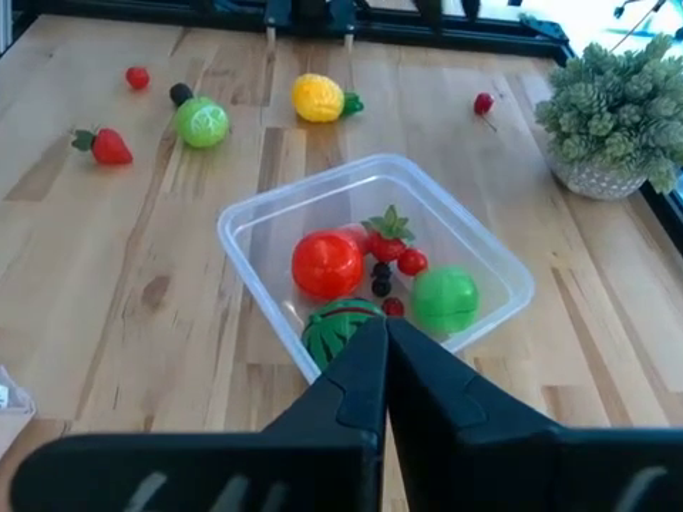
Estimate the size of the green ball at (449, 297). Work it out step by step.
Physical size ≈ 4.8 cm
Edges: (412, 315), (476, 285)
Size in the image = √((476 − 412)² + (315 − 285)²) = 71 px
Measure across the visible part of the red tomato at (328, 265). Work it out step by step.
Physical size ≈ 5.2 cm
Edges: (292, 265), (363, 265)
Size in the image = 363 − 292 = 71 px
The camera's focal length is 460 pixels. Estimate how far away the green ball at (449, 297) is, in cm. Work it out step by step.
Distance from the camera = focal length × physical size / size in the image = 460 × 4.8 / 71 = 31.1 cm
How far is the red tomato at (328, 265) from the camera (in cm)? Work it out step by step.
Distance from the camera = focal length × physical size / size in the image = 460 × 5.2 / 71 = 33.7 cm
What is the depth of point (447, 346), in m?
0.29
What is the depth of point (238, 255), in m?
0.30
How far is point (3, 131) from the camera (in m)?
0.45
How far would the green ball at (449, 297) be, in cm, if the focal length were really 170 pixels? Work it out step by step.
Distance from the camera = focal length × physical size / size in the image = 170 × 4.8 / 71 = 11.5 cm
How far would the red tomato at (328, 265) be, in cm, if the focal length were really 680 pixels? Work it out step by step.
Distance from the camera = focal length × physical size / size in the image = 680 × 5.2 / 71 = 49.8 cm
